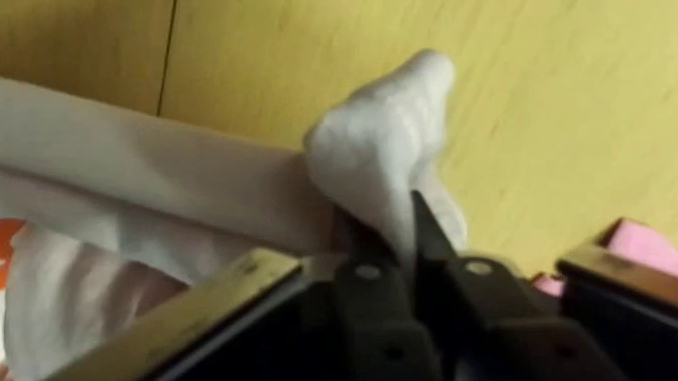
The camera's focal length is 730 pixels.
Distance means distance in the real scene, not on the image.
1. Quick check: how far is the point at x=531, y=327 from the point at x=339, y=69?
17.3 centimeters
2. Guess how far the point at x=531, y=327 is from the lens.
10.6 centimeters
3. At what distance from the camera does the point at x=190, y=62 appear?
24.7 centimeters
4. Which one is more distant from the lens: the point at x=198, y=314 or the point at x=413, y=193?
the point at x=413, y=193
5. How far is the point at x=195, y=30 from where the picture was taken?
23.9 centimeters
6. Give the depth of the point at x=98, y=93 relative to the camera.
24.8 centimeters
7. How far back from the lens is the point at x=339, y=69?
26.5 centimeters
